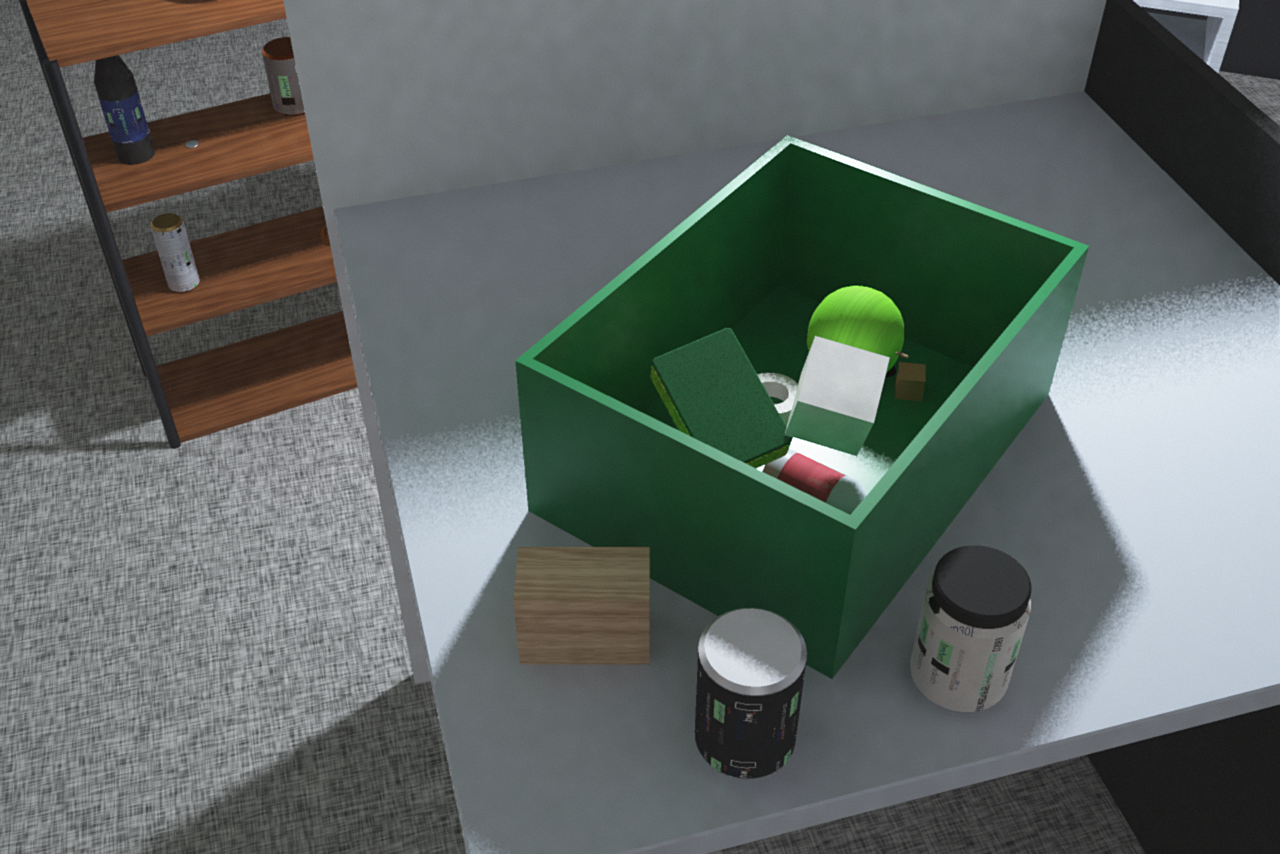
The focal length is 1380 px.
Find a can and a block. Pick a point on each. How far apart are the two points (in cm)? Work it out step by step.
Can: pixel (749, 692), depth ≈ 91.7 cm
Block: pixel (837, 396), depth ≈ 104.1 cm
Offset across the image ≈ 21.3 cm
Depth offset = 104.1 − 91.7 = 12.4 cm
Straight-line distance = √(offset across the image² + depth offset²) = √(21.3² + 12.4²) = 24.6 cm
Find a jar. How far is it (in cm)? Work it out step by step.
Location: (971, 628)
Opposite edges: (950, 709), (991, 548)
Apparent size = √((991 − 950)² + (709 − 548)²) = 166 px
Real size ≈ 12.7 cm
Depth = focal length × real size / apparent size = 1380 × 12.7 / 166 = 105.6 cm
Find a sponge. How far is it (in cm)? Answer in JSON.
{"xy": [721, 399], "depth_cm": 110.0}
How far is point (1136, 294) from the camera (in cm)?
139.7
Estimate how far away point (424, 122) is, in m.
1.470
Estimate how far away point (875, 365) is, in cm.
105.5
